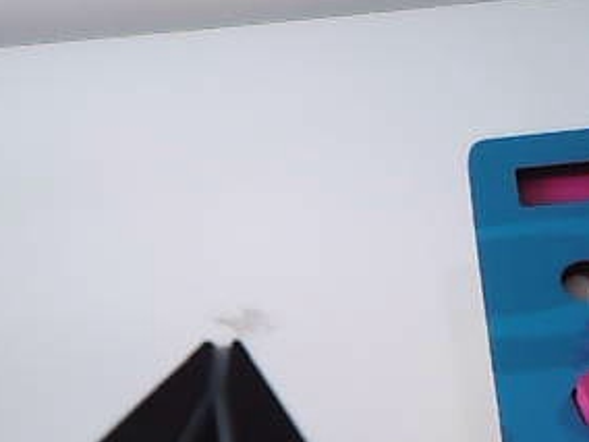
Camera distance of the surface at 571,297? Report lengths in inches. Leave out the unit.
9.1
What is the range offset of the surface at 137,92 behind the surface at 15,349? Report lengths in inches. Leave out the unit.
6.6
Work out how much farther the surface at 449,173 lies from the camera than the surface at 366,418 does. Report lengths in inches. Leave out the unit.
4.5
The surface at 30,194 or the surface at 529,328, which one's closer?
surface at 529,328
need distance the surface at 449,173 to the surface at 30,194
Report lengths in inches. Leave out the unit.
7.4
